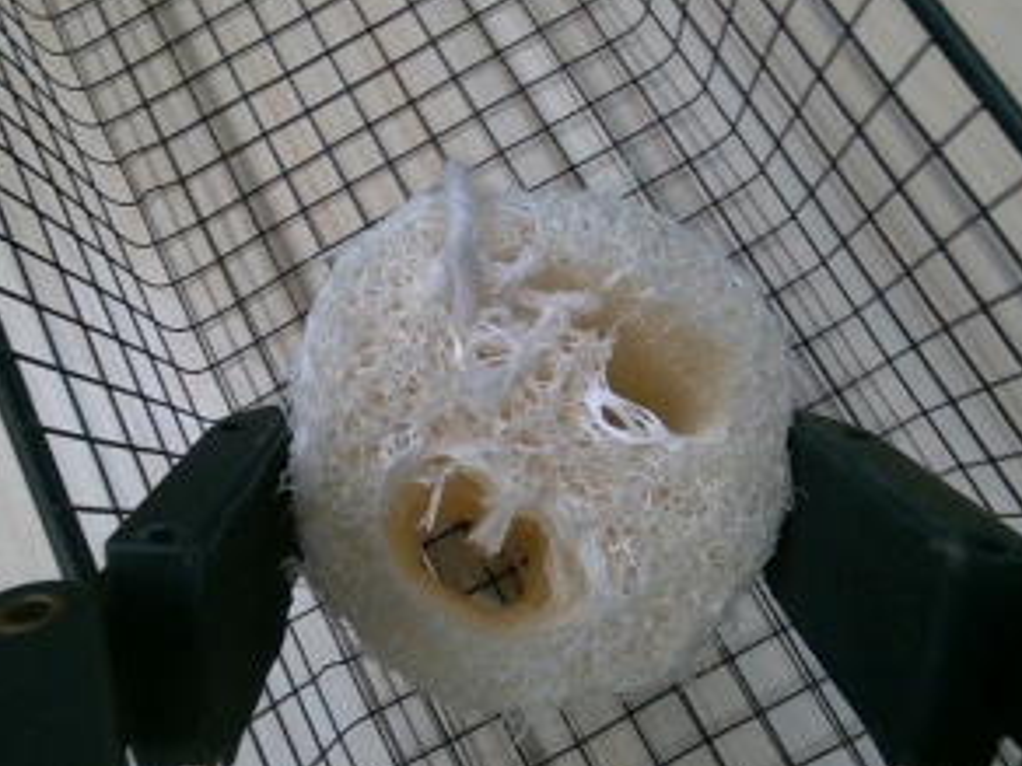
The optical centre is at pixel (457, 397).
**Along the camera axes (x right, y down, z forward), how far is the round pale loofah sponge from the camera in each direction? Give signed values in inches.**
(0.3, 0.0, 2.8)

